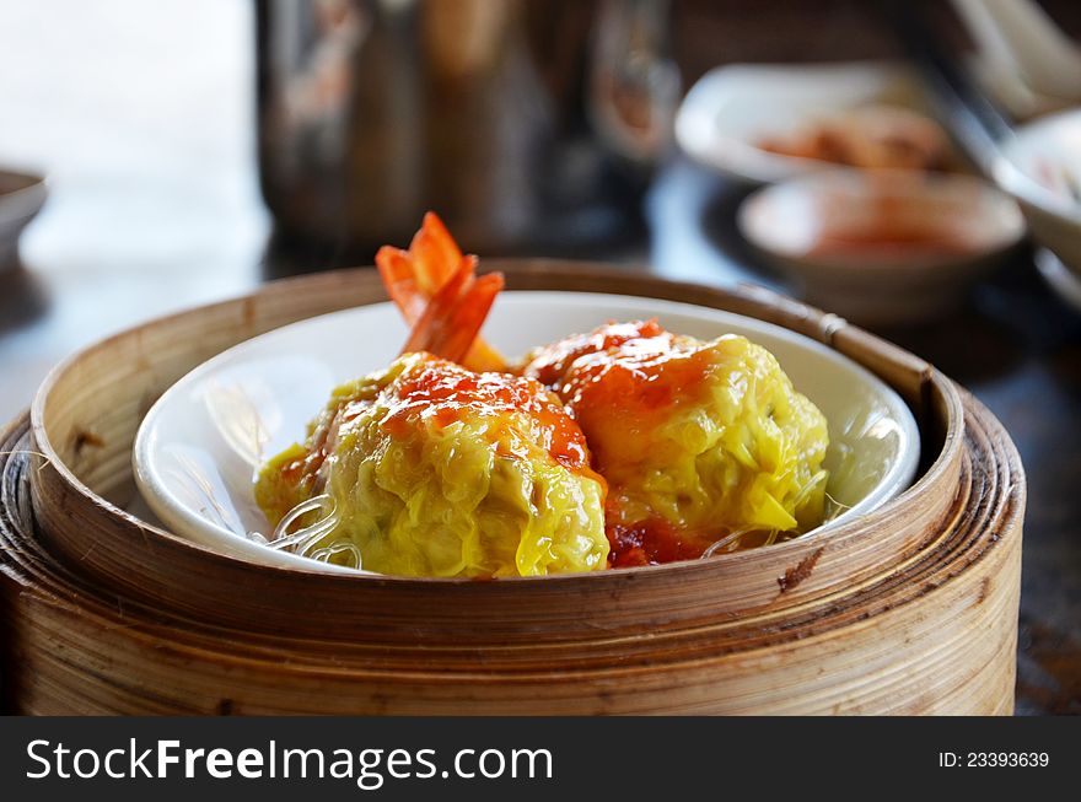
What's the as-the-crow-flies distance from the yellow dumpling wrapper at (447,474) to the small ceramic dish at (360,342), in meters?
0.069
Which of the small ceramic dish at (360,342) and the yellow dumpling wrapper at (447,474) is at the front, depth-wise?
yellow dumpling wrapper
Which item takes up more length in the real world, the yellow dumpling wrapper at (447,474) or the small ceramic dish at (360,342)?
small ceramic dish
